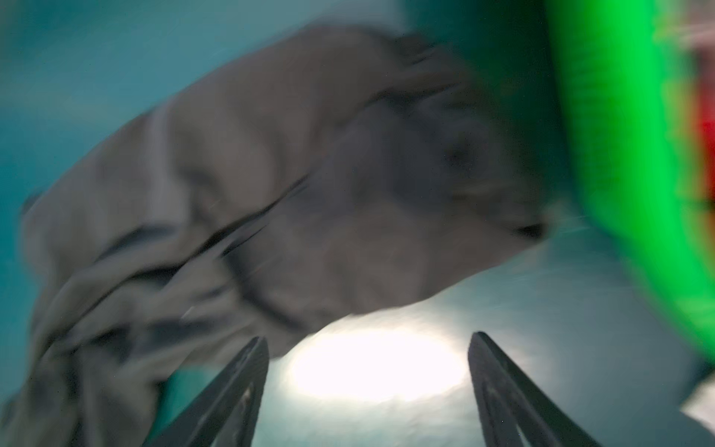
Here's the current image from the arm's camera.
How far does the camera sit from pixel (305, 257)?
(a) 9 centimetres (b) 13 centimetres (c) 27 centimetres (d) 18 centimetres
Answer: d
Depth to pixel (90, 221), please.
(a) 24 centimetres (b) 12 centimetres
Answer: a
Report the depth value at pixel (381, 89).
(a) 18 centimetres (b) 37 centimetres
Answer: a
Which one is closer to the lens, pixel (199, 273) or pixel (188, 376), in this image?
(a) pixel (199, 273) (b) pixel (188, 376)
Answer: a
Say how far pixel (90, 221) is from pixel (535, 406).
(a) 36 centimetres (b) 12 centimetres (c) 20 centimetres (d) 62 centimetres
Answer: a
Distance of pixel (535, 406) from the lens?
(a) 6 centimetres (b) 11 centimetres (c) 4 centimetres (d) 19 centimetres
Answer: a
